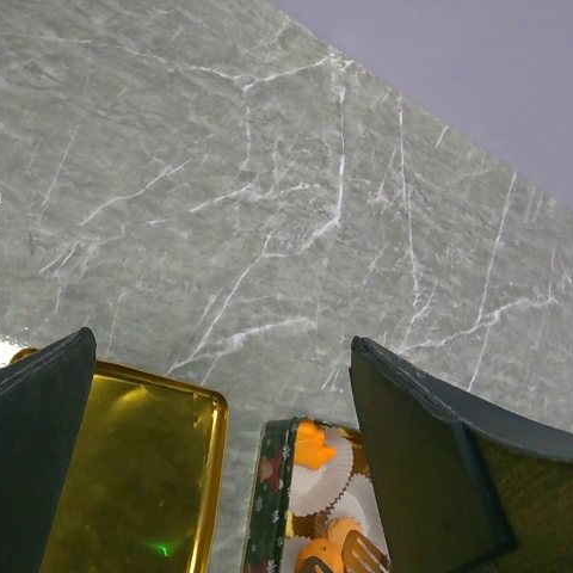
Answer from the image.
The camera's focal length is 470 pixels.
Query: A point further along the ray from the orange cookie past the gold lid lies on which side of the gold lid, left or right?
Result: left
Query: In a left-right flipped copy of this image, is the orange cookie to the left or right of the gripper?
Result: left
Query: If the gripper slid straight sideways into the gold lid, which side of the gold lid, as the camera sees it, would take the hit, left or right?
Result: right
